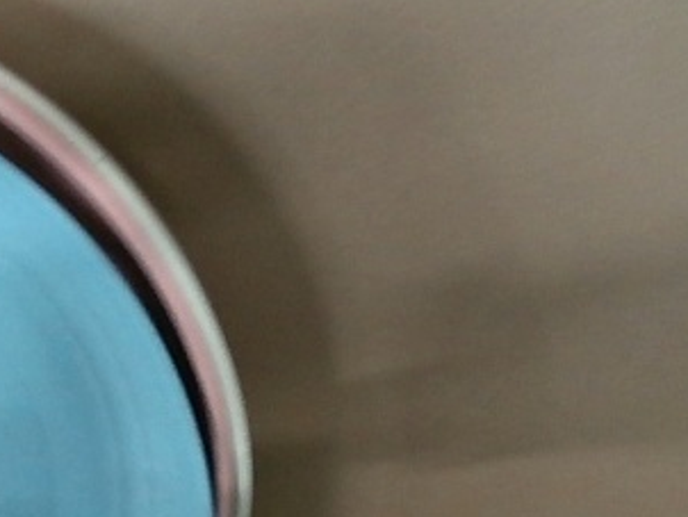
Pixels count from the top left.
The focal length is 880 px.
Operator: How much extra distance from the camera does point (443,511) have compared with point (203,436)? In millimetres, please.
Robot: 50mm.
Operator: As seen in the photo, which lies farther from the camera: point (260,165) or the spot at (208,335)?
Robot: Point (260,165).
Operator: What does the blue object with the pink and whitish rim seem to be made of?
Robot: It looks like a hard, smooth material such as plastic or glazed ceramic, but the blur makes it hard to tell which.
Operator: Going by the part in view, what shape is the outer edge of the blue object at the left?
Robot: Curved, like part of a circle or oval
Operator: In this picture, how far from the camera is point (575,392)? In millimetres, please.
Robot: 201mm.
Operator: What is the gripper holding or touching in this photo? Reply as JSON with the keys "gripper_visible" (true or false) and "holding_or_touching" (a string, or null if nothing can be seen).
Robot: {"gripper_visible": false, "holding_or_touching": null}
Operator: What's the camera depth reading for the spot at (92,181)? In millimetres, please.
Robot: 153mm.
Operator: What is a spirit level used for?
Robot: It is used to check whether a surface is perfectly horizontal or vertical.
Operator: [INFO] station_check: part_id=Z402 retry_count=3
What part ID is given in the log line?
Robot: Z402
